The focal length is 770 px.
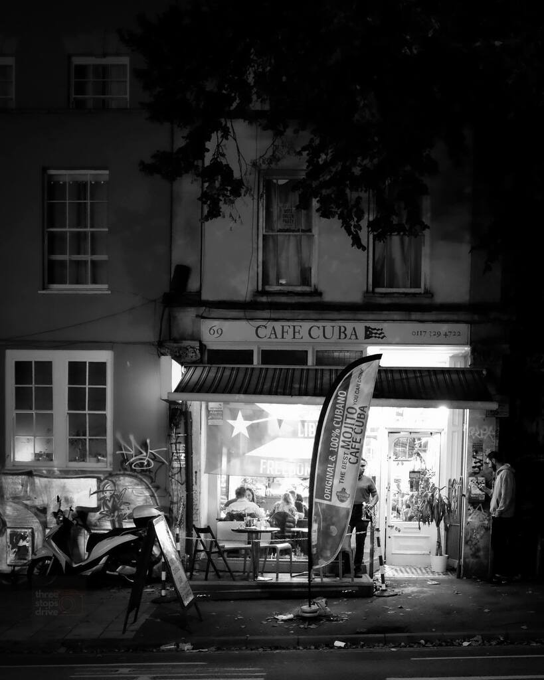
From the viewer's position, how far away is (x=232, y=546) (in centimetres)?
1323

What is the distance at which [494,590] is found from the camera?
12.0 metres

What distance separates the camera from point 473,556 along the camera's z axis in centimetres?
1305

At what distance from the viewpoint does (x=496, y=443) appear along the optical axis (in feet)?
43.0

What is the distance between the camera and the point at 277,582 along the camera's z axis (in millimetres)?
11617

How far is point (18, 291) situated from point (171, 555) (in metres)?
6.05

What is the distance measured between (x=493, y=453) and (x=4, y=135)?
33.3 ft

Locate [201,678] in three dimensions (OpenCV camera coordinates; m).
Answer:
(-0.73, 3.51, 7.95)

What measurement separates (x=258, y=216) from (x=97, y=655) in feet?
25.2

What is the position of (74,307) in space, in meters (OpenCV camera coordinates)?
(-3.48, -0.58, 13.50)

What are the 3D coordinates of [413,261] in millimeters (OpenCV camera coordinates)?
(2510, -1385, 13586)

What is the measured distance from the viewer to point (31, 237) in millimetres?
13594

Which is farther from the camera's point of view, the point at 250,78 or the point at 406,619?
the point at 250,78

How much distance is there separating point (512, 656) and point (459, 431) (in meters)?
5.48

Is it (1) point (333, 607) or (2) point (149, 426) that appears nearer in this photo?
(1) point (333, 607)

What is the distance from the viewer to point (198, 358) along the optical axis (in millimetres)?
13320

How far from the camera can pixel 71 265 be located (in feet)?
45.2

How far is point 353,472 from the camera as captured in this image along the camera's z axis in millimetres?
10203

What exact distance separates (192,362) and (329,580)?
429 centimetres

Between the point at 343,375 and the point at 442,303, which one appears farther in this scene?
the point at 442,303

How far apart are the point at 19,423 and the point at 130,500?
2.43m
